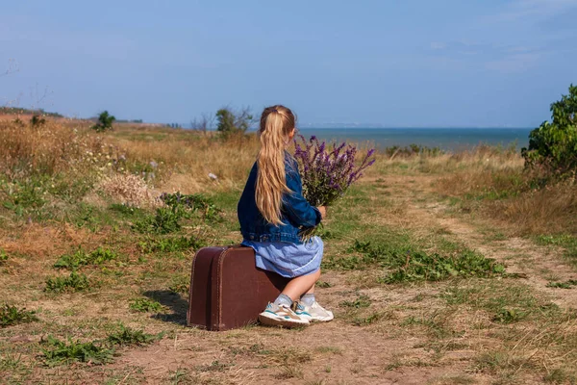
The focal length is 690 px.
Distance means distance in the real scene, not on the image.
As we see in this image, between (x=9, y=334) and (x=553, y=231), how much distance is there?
704 centimetres

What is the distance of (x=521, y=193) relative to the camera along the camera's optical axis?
41.3 ft

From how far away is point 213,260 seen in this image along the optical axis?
5.10m

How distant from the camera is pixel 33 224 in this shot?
8.53m

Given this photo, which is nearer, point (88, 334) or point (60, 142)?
point (88, 334)

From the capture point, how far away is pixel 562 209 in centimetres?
1020

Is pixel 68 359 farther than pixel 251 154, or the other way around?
pixel 251 154

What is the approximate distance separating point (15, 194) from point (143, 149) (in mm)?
5926

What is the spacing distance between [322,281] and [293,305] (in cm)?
161

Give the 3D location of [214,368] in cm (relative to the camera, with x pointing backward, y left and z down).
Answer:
(-412, 44, 104)

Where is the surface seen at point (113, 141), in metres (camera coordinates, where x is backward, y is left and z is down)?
(-16.19, 4.07, -1.20)

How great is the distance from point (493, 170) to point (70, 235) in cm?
1156

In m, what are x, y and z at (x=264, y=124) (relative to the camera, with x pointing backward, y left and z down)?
(-5.19, 0.18, -0.51)

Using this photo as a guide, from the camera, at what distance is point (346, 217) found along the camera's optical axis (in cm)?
1106

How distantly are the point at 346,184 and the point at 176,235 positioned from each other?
12.8ft

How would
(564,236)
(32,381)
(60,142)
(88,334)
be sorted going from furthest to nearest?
(60,142) > (564,236) > (88,334) > (32,381)

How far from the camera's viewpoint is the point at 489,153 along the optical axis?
2103 centimetres

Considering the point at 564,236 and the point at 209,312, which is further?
the point at 564,236

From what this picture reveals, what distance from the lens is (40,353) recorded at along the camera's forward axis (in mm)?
4387

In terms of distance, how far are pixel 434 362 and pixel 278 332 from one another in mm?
1254

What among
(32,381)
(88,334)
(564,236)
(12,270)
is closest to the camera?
(32,381)

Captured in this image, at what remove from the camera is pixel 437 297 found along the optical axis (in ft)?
19.5

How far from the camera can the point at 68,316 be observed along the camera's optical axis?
5582mm
